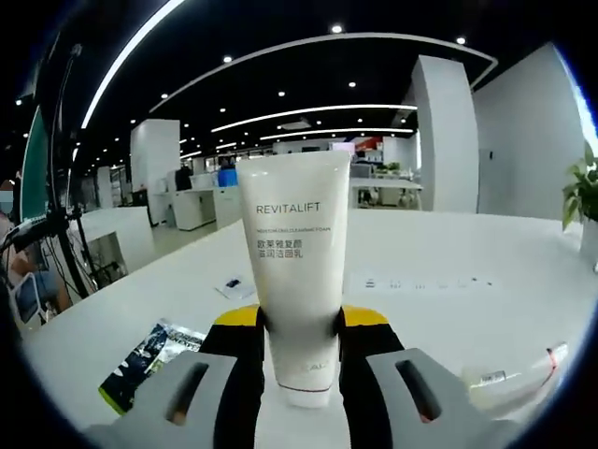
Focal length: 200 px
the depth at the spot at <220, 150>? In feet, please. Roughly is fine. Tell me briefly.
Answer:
Maybe 17 feet.
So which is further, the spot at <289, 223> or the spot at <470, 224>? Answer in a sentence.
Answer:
I'd go with the spot at <470, 224>.
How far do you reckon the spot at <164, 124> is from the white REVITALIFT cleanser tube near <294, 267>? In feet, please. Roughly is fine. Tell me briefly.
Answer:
Somewhere around 17 feet.
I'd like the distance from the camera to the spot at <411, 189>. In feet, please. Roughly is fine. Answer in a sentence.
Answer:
The camera is 6 feet from the spot at <411, 189>.
